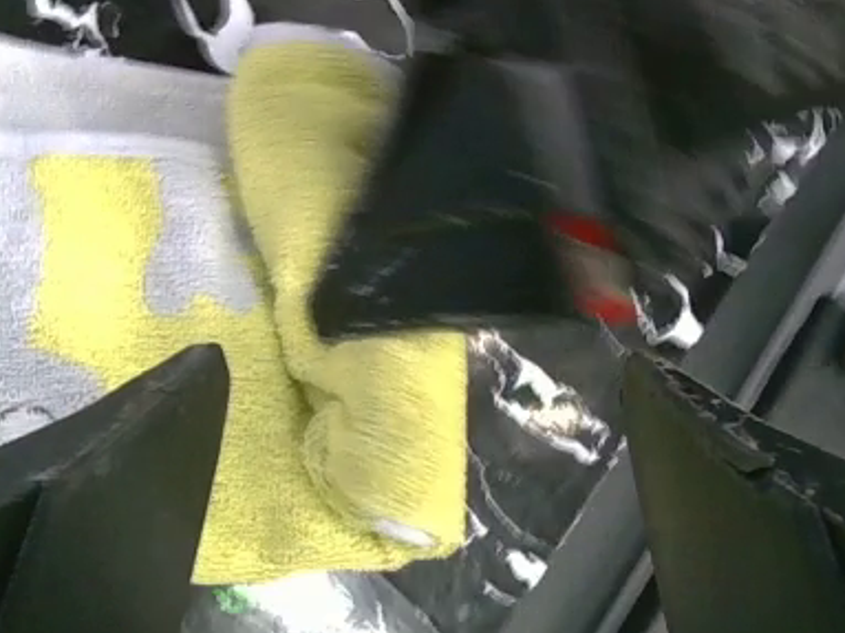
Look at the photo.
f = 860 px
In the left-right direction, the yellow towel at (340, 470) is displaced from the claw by 2.1 centimeters left.
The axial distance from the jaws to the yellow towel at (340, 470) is 1.3 centimeters.
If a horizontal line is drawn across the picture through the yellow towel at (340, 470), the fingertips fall above it.
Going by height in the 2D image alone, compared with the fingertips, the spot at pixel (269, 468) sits lower.
